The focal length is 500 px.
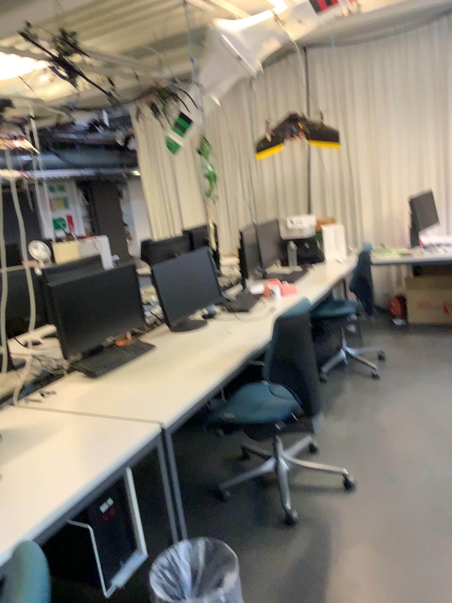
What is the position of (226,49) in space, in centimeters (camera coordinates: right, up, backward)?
(-1, 182, -364)

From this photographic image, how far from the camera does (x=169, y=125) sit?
301 centimetres

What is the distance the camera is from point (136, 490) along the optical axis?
205 cm

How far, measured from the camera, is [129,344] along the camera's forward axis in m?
2.89

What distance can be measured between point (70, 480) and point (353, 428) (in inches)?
79.4

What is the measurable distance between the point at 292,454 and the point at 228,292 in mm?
1321

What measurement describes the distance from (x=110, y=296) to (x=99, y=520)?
3.70 feet

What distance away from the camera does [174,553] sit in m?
1.78

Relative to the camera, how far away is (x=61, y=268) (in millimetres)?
2535

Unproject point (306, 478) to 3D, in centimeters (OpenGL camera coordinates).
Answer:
(42, -94, -264)

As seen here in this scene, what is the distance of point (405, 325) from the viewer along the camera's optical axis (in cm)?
487

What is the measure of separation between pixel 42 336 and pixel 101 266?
511 mm

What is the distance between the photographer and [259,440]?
2.76 metres

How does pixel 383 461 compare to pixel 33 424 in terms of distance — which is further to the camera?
pixel 383 461

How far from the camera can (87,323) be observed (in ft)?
8.11

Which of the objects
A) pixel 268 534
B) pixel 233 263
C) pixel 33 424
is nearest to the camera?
pixel 33 424

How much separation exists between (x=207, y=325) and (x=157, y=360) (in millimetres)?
603

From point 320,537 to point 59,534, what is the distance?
3.62 ft

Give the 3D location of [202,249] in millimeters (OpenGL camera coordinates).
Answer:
(-163, 334, -3348)

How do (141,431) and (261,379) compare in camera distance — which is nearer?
(141,431)

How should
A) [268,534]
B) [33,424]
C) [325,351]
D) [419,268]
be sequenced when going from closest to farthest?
1. [33,424]
2. [268,534]
3. [325,351]
4. [419,268]

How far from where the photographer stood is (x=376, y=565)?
6.57 ft

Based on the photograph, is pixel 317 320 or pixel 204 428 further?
pixel 317 320
